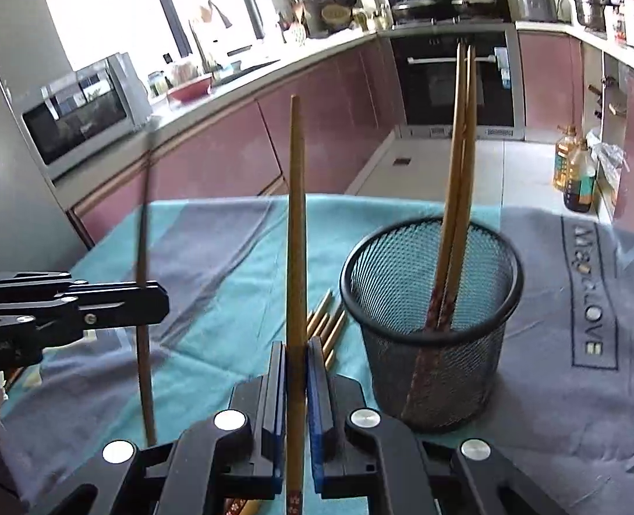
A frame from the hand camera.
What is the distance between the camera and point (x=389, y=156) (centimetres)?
Approx. 226.9 cm

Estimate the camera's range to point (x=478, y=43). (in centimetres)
Approx. 174.6 cm

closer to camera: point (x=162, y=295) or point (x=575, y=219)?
Point (x=162, y=295)

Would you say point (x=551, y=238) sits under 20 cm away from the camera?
No

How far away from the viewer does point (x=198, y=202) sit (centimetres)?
Approx. 51.1 cm

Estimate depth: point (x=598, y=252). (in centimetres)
Approx. 24.8 cm

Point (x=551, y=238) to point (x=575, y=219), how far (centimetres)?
Approx. 4.4 cm

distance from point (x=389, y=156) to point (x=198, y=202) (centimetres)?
Approx. 196.5 cm

